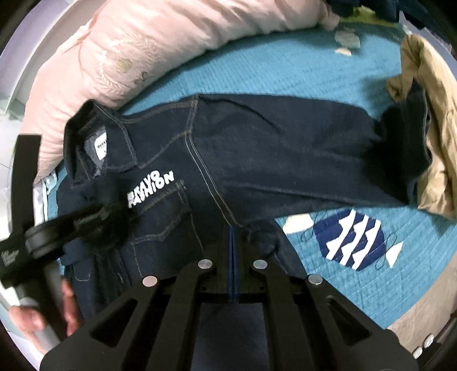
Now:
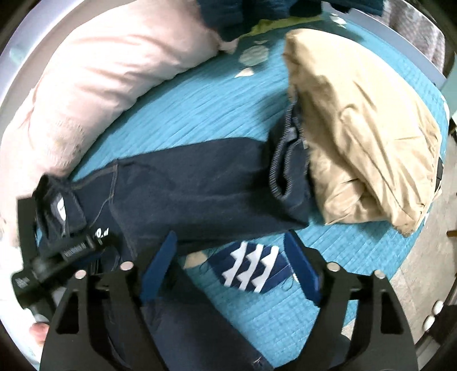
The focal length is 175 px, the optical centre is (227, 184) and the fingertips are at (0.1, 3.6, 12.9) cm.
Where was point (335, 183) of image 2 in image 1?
[436, 169]
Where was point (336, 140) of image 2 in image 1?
[442, 134]
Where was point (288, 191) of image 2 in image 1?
[422, 166]
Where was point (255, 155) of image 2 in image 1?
[371, 126]
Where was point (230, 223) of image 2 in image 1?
[346, 186]
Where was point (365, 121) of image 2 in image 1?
out of view
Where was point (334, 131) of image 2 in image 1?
[442, 126]
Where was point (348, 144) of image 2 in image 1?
[448, 140]
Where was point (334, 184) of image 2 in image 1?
[435, 170]
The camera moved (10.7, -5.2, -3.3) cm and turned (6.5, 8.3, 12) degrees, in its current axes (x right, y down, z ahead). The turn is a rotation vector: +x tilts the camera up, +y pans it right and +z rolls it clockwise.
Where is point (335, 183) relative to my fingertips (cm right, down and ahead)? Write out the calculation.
Same point in image 1: (436, 169)
Lens distortion: too large to triangulate
Depth ≈ 15.6 cm
Right of the camera ≈ 11.1 cm
Down from the camera ≈ -0.2 cm
Offset = (right, down, depth) - fingertips = (11.1, -0.2, 15.6) - (0.1, 3.6, 12.9) = (11.0, -3.8, 2.7) cm
Between the fingers? no
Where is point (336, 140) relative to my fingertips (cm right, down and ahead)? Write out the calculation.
Same point in image 1: (442, 134)
Lens distortion: too large to triangulate
Depth ≈ 13.9 cm
Right of the camera ≈ 10.4 cm
Down from the camera ≈ -4.2 cm
Offset = (right, down, depth) - fingertips = (10.4, -4.2, 13.9) - (0.1, 3.6, 12.9) = (10.3, -7.8, 1.0) cm
Between the fingers? no
